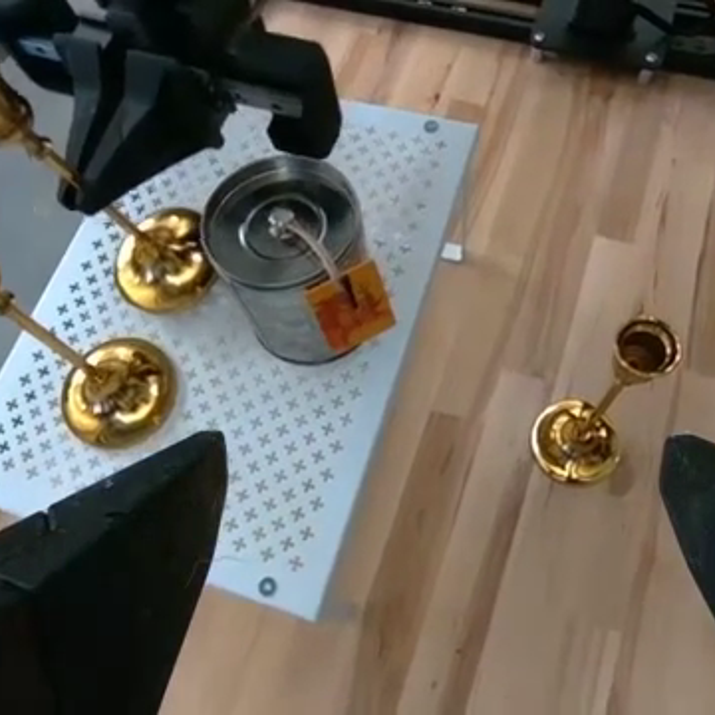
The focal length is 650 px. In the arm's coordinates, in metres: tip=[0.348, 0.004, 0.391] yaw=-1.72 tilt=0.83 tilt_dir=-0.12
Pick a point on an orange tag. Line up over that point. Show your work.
Orange tag: at (354, 316)
Where the gripper would land: (422, 646)
Offset right in the image ≈ -0.033 m
Offset up in the image ≈ 0.130 m
Image right, in the arm's axes = (cos(yaw), sin(yaw)) = (cos(-1.72), sin(-1.72)) = (-0.149, -0.989)
Image up, in the arm's axes = (-sin(yaw), cos(yaw)) = (0.989, -0.149)
Move = offset right · image right + offset up · image up = -0.033 · (-0.149, -0.989) + 0.130 · (0.989, -0.149) = (0.133, 0.013) m
Target = tip + move = (0.348, 0.004) + (0.133, 0.013) = (0.481, 0.017) m
Length of the move = √(0.133² + 0.013²) = 0.134 m
Lined up before the move (within 0.02 m)? 0.134 ≥ 0.02, so no
